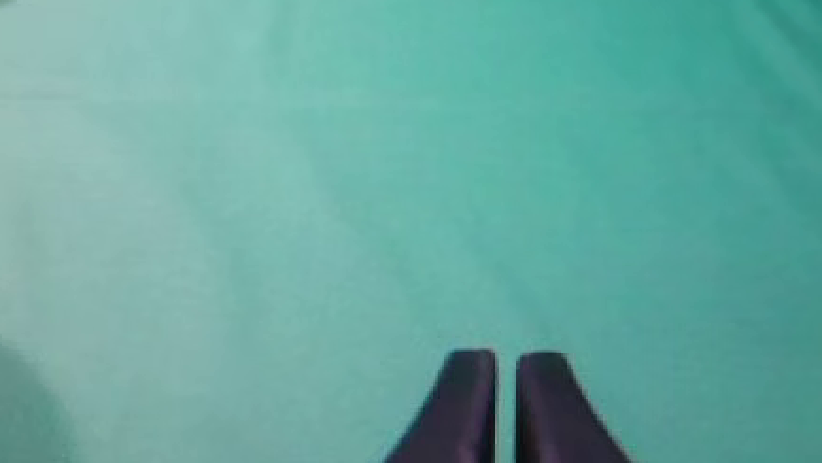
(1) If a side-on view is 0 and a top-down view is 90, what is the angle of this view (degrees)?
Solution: 43
